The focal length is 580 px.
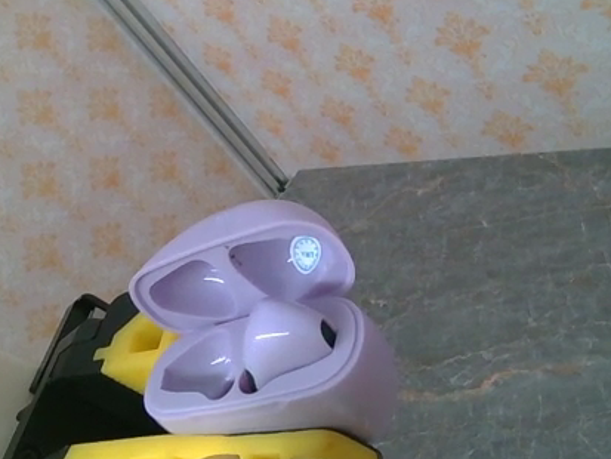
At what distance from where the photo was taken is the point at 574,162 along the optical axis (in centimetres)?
61.6

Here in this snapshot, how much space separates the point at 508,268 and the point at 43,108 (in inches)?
23.61

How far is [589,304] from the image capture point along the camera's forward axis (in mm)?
497

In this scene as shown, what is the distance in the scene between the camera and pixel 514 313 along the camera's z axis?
53.3cm

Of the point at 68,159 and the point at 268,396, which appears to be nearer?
the point at 268,396

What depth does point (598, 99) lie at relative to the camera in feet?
1.868

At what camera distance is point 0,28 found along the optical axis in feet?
2.322

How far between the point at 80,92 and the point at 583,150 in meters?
0.622

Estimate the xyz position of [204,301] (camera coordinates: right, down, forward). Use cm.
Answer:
(-2.0, 1.5, 11.6)

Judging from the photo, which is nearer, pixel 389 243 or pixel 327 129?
pixel 389 243

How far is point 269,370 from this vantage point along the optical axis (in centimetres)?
9.9

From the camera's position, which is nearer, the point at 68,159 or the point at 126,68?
the point at 68,159

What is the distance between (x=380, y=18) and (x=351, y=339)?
58.4 cm

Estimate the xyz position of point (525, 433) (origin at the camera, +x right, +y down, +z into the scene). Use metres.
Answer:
(0.171, 0.159, 0.452)

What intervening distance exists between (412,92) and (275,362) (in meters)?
0.627

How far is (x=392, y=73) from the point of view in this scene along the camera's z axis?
0.677 meters

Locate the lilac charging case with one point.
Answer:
(275,360)

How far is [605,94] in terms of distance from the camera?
1.838 feet
